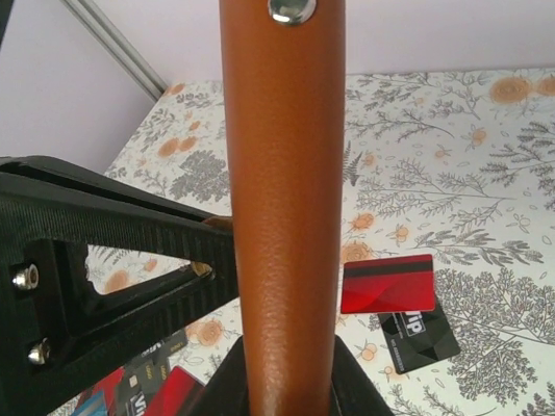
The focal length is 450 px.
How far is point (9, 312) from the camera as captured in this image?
0.115m

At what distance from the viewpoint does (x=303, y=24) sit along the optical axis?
61 mm

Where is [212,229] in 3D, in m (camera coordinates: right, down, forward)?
(-0.019, 0.006, 0.133)

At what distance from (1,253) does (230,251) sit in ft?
0.192

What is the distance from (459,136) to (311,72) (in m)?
0.446

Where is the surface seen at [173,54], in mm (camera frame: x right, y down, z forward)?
(-178, -263, 763)

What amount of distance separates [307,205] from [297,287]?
1.2cm

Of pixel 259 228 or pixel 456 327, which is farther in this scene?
pixel 456 327

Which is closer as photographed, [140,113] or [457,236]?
[457,236]

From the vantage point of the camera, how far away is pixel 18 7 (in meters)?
0.668

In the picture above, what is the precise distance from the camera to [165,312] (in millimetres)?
132

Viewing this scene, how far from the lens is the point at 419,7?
474 mm

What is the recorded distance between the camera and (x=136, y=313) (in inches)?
5.34

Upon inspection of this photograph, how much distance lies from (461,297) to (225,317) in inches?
9.37

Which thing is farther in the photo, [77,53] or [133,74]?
[133,74]

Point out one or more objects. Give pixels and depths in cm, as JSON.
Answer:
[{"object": "brown stitched-leather card holder", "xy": [285, 206], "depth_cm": 6.1}]

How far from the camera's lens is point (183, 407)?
0.437 meters

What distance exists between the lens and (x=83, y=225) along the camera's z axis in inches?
4.60
